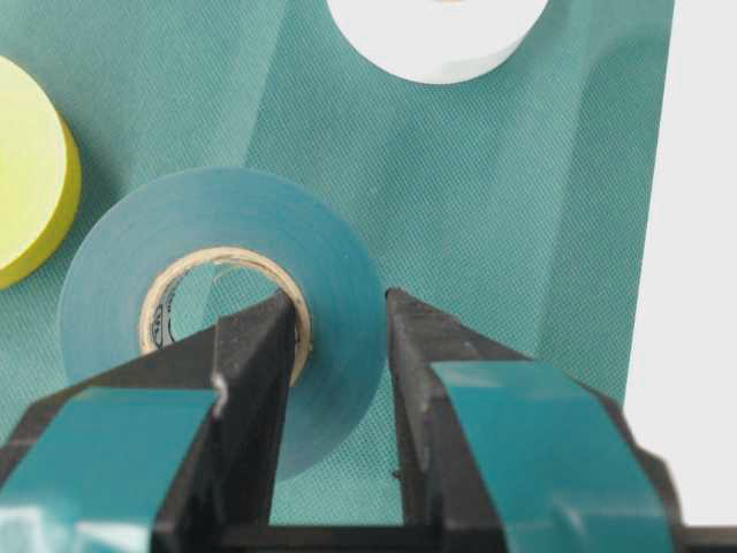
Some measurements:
Input: Tell me how far it is between the spot at (715, 432) and the spot at (181, 249). Report lengths in centimetres. Number only.
Output: 18.4
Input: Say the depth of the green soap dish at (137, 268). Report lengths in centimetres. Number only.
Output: Not in view
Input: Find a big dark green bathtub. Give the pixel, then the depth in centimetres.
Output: Not found
Input: Give me the depth of the spot at (526, 53). Report lengths in centimetres. Number only.
Output: 26.3
Input: how far the spot at (405, 157) from the teal roll at (229, 207)
Report lengths in centimetres. Number only.
Output: 9.9
